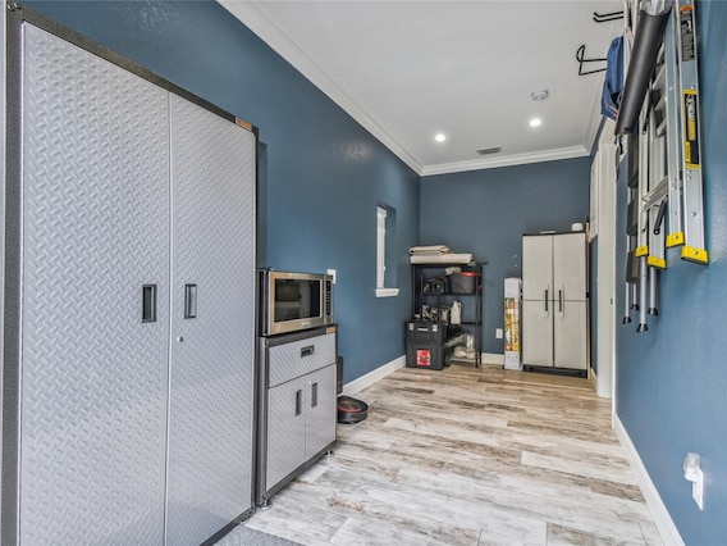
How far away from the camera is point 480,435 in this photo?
9.29ft

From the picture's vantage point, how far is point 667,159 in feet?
4.74

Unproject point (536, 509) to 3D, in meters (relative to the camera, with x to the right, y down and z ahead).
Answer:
(0.85, 1.15, 1.92)

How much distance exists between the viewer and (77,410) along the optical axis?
1.20 metres

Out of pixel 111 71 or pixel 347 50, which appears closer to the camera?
pixel 111 71

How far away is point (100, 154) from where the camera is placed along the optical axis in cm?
126

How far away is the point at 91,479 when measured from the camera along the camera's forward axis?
4.05 feet

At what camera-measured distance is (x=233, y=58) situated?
2.44 m

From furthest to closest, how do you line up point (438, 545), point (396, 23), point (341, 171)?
1. point (341, 171)
2. point (396, 23)
3. point (438, 545)

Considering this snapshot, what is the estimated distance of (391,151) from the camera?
4.82 m

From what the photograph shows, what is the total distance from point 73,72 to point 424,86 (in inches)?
114

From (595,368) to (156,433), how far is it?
4.21m

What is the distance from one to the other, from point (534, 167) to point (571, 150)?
18.6 inches

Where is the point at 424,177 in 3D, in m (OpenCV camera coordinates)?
(0.91, -1.42, 5.91)

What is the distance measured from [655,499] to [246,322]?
81.4 inches

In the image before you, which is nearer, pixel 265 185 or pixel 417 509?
pixel 417 509

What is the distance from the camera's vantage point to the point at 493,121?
4.20 metres

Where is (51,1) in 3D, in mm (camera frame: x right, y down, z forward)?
(-1183, -1029, 1550)

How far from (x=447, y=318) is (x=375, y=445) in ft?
9.88

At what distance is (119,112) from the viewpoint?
1.31 metres

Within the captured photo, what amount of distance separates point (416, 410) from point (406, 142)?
3.15 m

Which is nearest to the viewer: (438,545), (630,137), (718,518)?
(718,518)

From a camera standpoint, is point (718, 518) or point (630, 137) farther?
point (630, 137)
